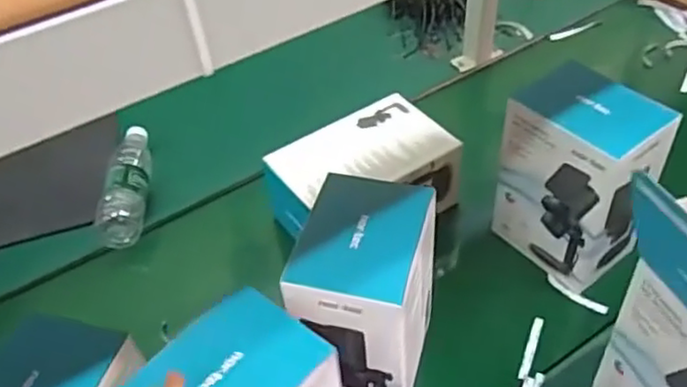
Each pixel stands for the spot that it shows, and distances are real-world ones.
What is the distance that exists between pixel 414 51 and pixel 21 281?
788 mm

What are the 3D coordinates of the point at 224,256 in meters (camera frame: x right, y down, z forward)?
(-0.191, 0.102, 1.054)

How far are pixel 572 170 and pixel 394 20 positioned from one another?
0.710m

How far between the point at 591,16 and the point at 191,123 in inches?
31.98

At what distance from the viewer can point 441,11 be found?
1278 mm

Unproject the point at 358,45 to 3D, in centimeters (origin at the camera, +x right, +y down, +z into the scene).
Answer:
(3.0, -28.7, 127.0)

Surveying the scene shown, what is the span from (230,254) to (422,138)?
37.6 cm

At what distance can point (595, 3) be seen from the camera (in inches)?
52.15

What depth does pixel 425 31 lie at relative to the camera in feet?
4.186

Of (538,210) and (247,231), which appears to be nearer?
(538,210)

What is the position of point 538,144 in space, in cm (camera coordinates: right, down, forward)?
(22.6, -5.7, 75.8)

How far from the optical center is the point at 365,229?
0.630 meters

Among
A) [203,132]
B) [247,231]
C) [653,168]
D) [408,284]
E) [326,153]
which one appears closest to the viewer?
[408,284]

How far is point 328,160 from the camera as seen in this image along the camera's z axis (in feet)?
2.890

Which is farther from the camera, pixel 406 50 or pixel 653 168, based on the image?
pixel 406 50

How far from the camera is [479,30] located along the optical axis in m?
1.155

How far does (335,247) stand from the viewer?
2.010ft

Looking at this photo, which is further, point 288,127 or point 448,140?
point 288,127

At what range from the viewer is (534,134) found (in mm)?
757

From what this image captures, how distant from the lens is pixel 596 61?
121.4cm

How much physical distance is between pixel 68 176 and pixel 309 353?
789mm

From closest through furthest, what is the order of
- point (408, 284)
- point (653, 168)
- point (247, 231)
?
point (408, 284), point (653, 168), point (247, 231)

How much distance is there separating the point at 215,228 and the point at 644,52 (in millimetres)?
849
